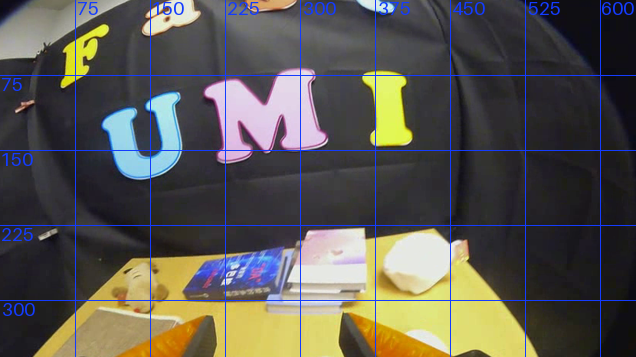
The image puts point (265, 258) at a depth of 620mm.
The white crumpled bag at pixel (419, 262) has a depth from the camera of 475mm.
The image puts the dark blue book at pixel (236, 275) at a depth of 556mm.
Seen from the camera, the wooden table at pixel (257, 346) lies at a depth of 368mm.
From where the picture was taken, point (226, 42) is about 709mm away.
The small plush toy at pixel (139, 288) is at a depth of 495mm.
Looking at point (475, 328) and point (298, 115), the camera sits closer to point (475, 328).
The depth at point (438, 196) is 923mm.
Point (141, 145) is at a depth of 742mm.
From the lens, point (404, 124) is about 847mm away.
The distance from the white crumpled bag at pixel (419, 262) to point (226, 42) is 933mm.
